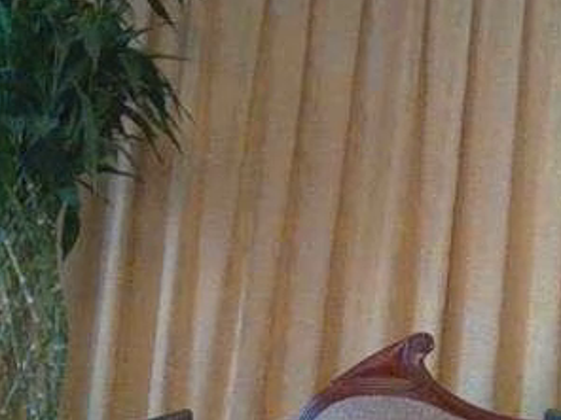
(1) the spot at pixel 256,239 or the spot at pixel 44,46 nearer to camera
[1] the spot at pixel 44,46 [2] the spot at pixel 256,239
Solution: [1]
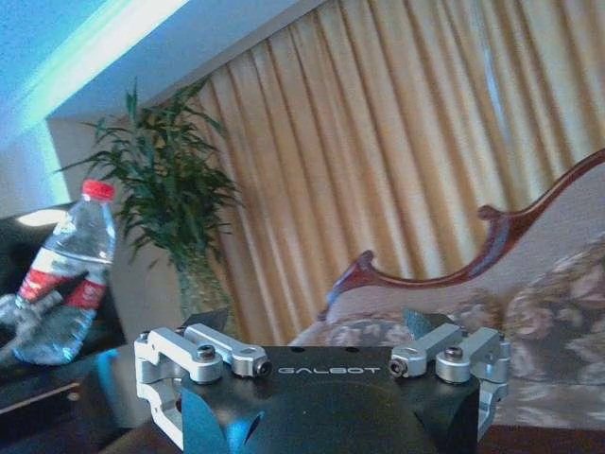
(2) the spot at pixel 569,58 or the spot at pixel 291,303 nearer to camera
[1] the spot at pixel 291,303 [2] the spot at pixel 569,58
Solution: [2]
